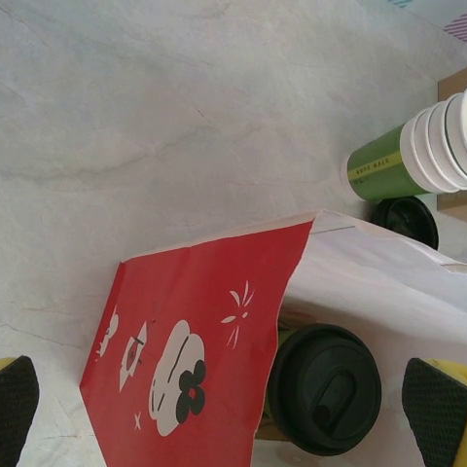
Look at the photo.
Input: Need the left-right offset of the gift bag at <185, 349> wrt the fingertips. Measure in mm. Number only. Use signs: + is right.
Output: -13
Input: Ignoring left-right and up-down, how far ahead of the fingers along the gripper's axis is the black lid at <405, 216> in mm? Number only.
Output: 359
Input: Is the gift bag beyond where the jaws end up after a 30 millimetres advance along their pointing direction? Answer yes or no.
Output: Yes
Input: distance left right from fingers to the black lid at <405, 216> in mm? Number only. Positive means right.
Output: 230
